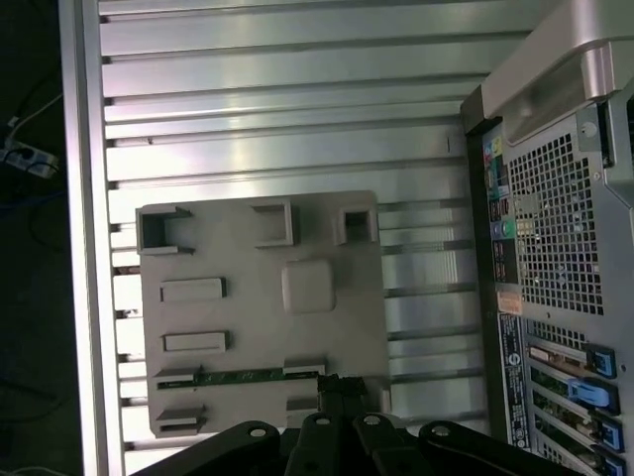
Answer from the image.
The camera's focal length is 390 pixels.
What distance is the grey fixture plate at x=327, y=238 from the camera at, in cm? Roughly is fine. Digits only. 36
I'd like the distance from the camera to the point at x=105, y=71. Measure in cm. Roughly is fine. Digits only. 36
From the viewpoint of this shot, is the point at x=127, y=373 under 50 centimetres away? Yes.
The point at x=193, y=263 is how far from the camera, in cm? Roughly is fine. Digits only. 35
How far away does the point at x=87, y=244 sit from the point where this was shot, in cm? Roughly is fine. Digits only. 36
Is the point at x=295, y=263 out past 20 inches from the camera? No.
